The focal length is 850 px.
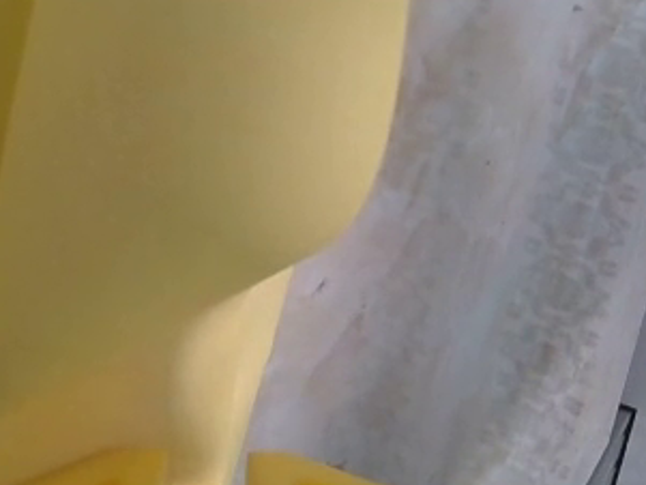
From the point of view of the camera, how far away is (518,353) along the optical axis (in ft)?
0.874

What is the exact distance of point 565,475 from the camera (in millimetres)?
452

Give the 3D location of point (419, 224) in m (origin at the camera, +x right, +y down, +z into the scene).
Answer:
(0.017, -0.004, 0.159)

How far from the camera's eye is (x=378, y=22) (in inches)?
4.91

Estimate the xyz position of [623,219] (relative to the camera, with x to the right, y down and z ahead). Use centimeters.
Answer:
(12.4, -1.0, 37.3)

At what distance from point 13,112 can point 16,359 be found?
0.084 feet

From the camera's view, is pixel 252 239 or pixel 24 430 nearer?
pixel 24 430

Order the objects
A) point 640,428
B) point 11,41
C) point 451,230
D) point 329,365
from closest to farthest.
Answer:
point 11,41
point 329,365
point 451,230
point 640,428

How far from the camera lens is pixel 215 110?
99 mm

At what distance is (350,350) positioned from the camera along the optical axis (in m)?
0.148

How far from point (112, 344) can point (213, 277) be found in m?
0.017

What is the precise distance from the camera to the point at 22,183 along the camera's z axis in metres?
0.079

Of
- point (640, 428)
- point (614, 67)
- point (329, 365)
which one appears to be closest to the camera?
point (329, 365)

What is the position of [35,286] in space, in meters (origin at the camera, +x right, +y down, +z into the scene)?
(-0.029, 0.005, 0.083)

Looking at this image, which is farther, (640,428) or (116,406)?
(640,428)

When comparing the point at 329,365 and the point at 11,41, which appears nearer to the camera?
the point at 11,41

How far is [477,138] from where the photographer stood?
174mm

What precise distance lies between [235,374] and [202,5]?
0.170 ft

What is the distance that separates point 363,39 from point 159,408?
5.9cm

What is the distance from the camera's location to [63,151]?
0.082m

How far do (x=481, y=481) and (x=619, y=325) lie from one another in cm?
22.0

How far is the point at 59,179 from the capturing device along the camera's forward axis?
0.270 feet
